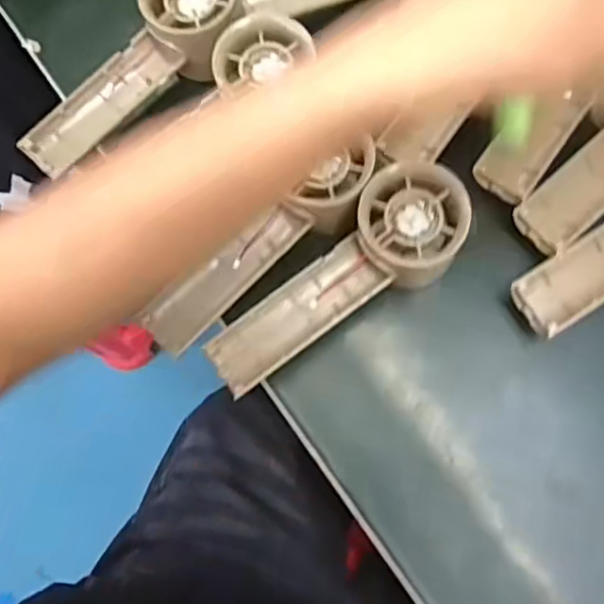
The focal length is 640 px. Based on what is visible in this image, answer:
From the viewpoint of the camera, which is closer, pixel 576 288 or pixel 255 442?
pixel 576 288

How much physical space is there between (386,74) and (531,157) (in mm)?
171

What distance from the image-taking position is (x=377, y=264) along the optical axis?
33.5cm

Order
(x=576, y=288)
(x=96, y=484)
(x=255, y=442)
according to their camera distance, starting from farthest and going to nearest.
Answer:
(x=96, y=484), (x=255, y=442), (x=576, y=288)

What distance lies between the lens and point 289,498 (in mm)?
526

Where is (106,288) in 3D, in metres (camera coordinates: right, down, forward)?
(-0.084, -0.006, 0.285)

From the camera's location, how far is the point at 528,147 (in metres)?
0.35

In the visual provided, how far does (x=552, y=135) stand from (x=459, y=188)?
7.6cm

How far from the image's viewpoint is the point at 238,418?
576mm

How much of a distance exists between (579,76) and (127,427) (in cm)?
113.0

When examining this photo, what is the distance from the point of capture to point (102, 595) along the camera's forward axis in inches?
17.01

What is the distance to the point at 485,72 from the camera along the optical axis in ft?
0.68

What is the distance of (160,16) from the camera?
36.7cm

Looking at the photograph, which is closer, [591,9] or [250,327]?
[591,9]

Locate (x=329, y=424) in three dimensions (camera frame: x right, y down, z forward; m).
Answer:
(0.017, 0.069, 0.363)

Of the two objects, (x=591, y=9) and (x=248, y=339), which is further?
(x=248, y=339)

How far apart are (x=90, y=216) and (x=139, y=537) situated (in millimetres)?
367

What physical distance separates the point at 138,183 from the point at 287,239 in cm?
11.3

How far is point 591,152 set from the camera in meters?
0.35

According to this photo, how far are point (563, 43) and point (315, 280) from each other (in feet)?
0.60

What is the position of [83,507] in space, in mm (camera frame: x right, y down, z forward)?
(-390, 368, 1195)

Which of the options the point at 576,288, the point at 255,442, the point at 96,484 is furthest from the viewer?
the point at 96,484

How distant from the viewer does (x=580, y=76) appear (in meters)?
0.21
